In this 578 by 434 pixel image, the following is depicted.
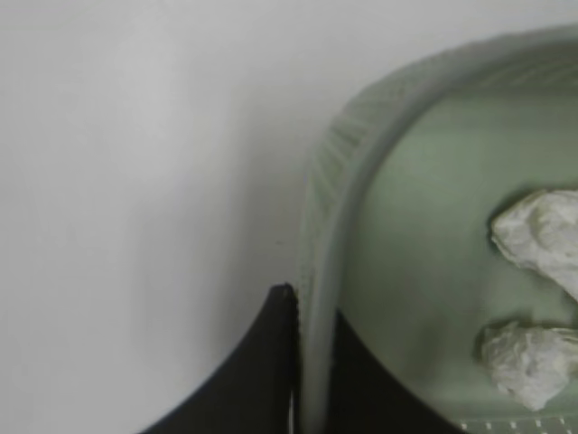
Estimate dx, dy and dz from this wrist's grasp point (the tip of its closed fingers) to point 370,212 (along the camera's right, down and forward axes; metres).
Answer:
(0.030, -0.029, 0.061)

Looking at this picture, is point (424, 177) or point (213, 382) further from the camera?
point (424, 177)

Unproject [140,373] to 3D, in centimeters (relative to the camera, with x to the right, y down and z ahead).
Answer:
(-7.8, 8.7, 23.1)

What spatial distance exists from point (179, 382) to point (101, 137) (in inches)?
5.10

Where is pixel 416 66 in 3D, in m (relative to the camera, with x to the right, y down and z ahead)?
(0.056, -0.062, 0.201)

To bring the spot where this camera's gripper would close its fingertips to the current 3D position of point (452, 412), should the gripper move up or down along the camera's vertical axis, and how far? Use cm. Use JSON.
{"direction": "down", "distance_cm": 6.0}

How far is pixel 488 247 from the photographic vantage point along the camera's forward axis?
188mm

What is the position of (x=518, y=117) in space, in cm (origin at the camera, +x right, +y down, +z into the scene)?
(9.1, -3.5, 17.9)

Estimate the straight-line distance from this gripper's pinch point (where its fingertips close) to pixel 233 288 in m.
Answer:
0.110

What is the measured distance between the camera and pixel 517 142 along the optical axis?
0.180 m

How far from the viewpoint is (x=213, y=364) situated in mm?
232

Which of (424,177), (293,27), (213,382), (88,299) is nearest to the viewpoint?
(213,382)

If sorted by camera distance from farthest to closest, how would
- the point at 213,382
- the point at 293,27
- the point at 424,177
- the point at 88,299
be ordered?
the point at 88,299 > the point at 293,27 > the point at 424,177 > the point at 213,382

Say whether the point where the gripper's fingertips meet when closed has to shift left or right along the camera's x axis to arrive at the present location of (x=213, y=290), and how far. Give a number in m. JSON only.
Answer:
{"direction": "left", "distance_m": 0.042}

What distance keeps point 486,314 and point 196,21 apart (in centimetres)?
18.0

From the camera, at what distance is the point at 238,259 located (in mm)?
222

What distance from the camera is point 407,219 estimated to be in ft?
0.599

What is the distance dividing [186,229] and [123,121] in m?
0.058

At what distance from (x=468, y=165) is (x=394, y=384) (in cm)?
12.7

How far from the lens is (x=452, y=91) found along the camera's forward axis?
0.578ft

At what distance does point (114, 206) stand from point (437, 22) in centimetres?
17.3

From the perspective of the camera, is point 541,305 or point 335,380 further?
point 541,305

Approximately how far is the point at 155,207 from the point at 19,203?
62 mm

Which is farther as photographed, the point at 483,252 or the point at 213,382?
the point at 483,252

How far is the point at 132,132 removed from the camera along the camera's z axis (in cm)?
20.6

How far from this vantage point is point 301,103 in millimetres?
207

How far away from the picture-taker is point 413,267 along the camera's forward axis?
18.7cm
